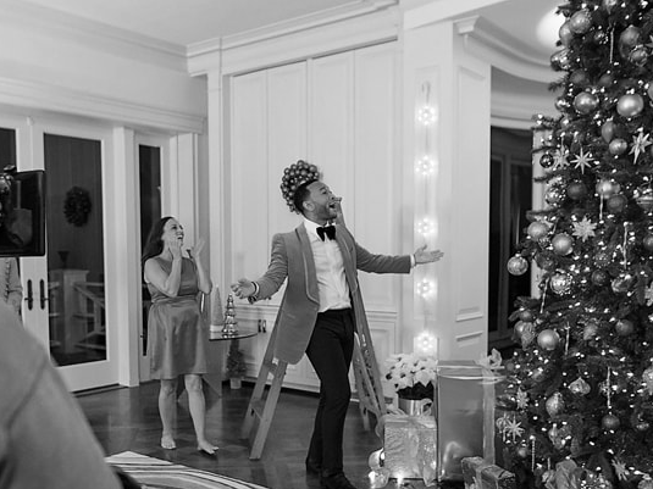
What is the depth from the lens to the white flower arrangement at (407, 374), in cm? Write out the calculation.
Edge pixels: (385, 376), (435, 376)
Physical size across the line of sight ≈ 26.6 cm
Size in the image = 435 - 385 = 50 px
Focal length ≈ 650 px
Distance from the camera = focal length · physical size / size in the image = 650 · 26.6 / 50 = 345.8 cm
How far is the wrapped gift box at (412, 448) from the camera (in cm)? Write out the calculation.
Edge pixels: (398, 412), (398, 482)
Physical size across the line of sight ≈ 34.6 cm
Size in the image = 482 - 412 = 70 px
Distance from the camera = focal length · physical size / size in the image = 650 · 34.6 / 70 = 321.3 cm
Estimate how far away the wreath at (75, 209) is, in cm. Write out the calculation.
Edge pixels: (77, 185), (77, 227)
Physical size across the line of sight ≈ 32.3 cm
Size in the image = 227 - 185 = 42 px
Distance from the camera = focal length · physical size / size in the image = 650 · 32.3 / 42 = 499.9 cm
